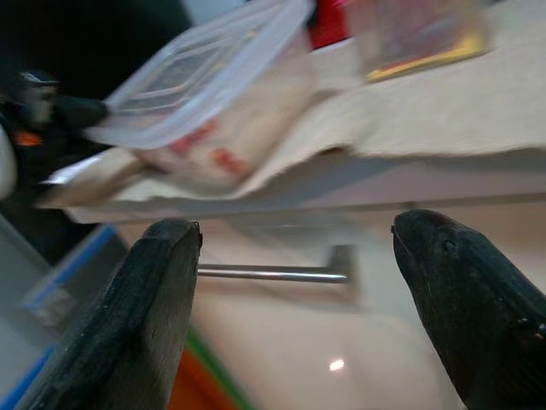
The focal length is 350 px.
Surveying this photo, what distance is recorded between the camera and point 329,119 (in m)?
0.22

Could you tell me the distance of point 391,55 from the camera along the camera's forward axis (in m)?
0.24

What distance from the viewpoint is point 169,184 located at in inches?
10.71

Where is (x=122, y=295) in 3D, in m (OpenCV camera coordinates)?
(-0.027, 0.017, 0.062)

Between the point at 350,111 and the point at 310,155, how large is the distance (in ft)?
0.18

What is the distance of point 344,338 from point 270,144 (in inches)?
7.60

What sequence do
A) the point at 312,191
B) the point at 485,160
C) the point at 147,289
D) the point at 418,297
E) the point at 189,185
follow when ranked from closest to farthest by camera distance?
the point at 147,289, the point at 418,297, the point at 485,160, the point at 312,191, the point at 189,185

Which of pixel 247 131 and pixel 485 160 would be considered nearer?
pixel 485 160

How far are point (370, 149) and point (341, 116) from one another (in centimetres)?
5.7

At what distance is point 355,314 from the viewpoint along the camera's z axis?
28.2 centimetres

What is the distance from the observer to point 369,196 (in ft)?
0.60

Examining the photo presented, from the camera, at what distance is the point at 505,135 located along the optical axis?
0.13 meters

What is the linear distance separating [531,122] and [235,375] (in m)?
0.49

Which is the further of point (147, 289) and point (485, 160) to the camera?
point (485, 160)

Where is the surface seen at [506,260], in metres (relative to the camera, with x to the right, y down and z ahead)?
(0.047, 0.012, 0.068)

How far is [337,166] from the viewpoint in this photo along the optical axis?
18.2cm

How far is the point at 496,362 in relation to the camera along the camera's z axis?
0.201 ft

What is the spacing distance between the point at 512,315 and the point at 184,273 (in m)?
0.07

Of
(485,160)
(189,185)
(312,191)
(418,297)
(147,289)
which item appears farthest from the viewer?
(189,185)

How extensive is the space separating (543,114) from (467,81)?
0.06 metres

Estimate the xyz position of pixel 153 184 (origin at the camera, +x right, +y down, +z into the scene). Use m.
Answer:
(-0.099, -0.013, 0.291)

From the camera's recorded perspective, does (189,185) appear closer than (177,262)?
No

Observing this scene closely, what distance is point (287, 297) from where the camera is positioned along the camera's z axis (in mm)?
310
